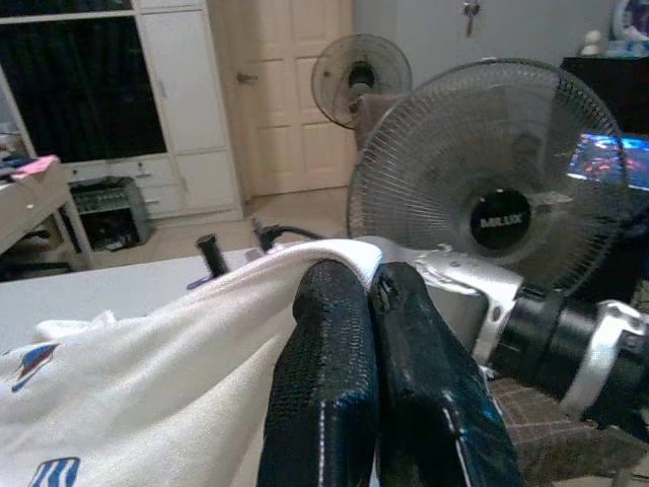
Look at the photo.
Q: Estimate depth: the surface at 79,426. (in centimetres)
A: around 15.4 cm
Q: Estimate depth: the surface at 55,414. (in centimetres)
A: around 16.7 cm
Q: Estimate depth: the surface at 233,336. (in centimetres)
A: around 11.3 cm
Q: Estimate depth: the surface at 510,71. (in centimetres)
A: around 34.6 cm
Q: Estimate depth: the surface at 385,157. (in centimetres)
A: around 37.6 cm
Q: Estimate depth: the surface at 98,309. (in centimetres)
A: around 55.7 cm
